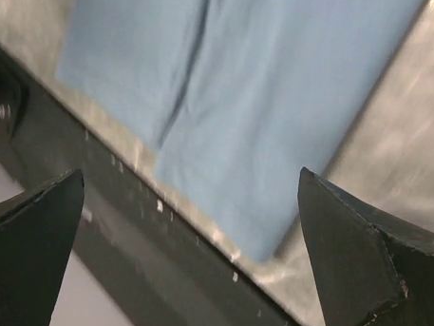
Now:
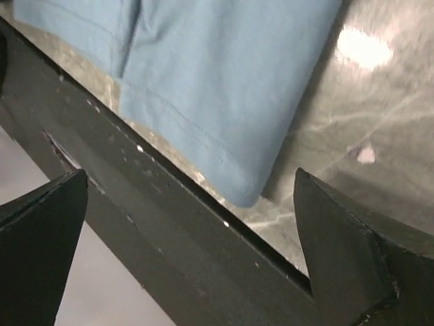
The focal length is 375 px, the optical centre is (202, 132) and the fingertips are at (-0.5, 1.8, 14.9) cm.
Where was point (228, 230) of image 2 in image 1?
[236, 284]
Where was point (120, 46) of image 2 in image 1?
[161, 121]
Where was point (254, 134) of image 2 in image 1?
[274, 206]
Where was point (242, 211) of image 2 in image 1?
[252, 268]
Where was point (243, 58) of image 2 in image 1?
[273, 147]
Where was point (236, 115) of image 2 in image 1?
[261, 189]
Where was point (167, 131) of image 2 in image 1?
[195, 195]
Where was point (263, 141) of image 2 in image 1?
[281, 213]
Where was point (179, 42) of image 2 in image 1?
[218, 126]
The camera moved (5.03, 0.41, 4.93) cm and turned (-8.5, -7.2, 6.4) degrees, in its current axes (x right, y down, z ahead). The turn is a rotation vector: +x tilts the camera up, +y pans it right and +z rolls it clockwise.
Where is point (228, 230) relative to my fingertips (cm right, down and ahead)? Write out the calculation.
In image 1: (236, 284)
Lens distortion: small
With the camera's turn undone = (236, 284) rotated by (8.5, 7.2, -6.4) degrees = (295, 218)
Parallax in x = 295 − 228 = 67 px
Pixels from centre = 295 − 202 = 93 px
Depth = (focal length × move right − pixels from centre × move ahead) ÷ parallax = (375 × 5.03 − 93 × 4.93) ÷ 67 = (1886.25 − 458.49) ÷ 67 = 1427.76 ÷ 67 = 21.3 cm
Right of the camera = (x − centre x) × depth ÷ focal length = (228 − 202) × 21.3 ÷ 375 = 1.5 cm
Down from the camera = (y − centre y) × depth ÷ focal length = (230 − 132) × 21.3 ÷ 375 = 5.6 cm
Offset = (right, down, depth) − fingertips = (1.5, 5.6, 21.3) − (-0.5, 1.8, 14.9) = (2.0, 3.8, 6.4) cm
Would the fingertips close on that exact spot? no
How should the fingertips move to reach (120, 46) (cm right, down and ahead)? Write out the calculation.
In image 1: (161, 121)
Lens distortion: small
With the camera's turn undone = (161, 121) rotated by (8.5, 7.2, -6.4) degrees = (204, 67)
Parallax in x = 204 − 120 = 84 px
Pixels from centre = 204 − 202 = 2 px
Depth = (focal length × move right − pixels from centre × move ahead) ÷ parallax = (375 × 5.03 − 2 × 4.93) ÷ 84 = (1886.25 − 9.86) ÷ 84 = 1876.39 ÷ 84 = 22.3 cm
Right of the camera = (x − centre x) × depth ÷ focal length = (120 − 202) × 22.3 ÷ 375 = -4.9 cm
Down from the camera = (y − centre y) × depth ÷ focal length = (46 − 132) × 22.3 ÷ 375 = -5.1 cm
Offset = (right, down, depth) − fingertips = (-4.9, -5.1, 22.3) − (-0.5, 1.8, 14.9) = (-4.4, -6.9, 7.4) cm
Would the fingertips close on that exact spot? no
